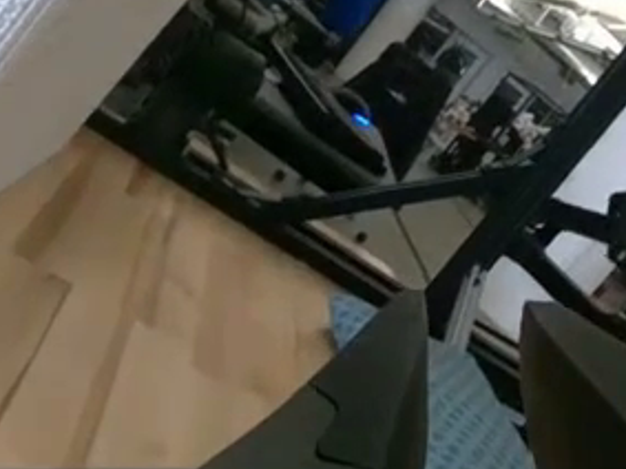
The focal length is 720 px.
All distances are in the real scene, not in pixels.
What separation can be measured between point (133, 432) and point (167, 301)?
0.10 m

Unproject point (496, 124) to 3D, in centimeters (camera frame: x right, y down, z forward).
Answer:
(116.1, -69.0, 438.7)

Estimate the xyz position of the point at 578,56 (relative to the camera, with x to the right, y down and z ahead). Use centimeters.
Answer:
(174.8, -117.3, 448.4)

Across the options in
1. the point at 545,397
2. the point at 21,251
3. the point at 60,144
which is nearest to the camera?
the point at 545,397

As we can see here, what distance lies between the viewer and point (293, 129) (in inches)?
29.93

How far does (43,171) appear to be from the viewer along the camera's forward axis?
0.46 metres

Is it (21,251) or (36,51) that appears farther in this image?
(21,251)

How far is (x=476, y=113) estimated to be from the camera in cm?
443.8

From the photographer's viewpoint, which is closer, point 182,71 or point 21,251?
point 21,251

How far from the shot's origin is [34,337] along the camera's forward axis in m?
0.34

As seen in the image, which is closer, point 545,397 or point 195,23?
point 545,397

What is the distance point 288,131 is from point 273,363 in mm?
362

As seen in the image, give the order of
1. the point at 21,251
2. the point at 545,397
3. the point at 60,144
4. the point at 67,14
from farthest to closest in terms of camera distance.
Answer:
the point at 60,144
the point at 21,251
the point at 67,14
the point at 545,397

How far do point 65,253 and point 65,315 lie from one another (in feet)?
0.16

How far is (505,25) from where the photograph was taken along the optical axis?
178.53 inches

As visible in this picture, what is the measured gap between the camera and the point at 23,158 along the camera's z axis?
0.39 m

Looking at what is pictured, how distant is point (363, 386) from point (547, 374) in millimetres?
25

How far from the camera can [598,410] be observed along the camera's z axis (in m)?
0.07

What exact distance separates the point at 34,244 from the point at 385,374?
1.149 feet

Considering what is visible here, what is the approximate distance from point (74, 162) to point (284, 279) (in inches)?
6.48

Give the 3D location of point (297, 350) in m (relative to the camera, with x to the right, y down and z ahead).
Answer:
(-0.008, 0.075, 0.473)

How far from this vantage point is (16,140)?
347 mm

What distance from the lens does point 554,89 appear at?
14.770ft
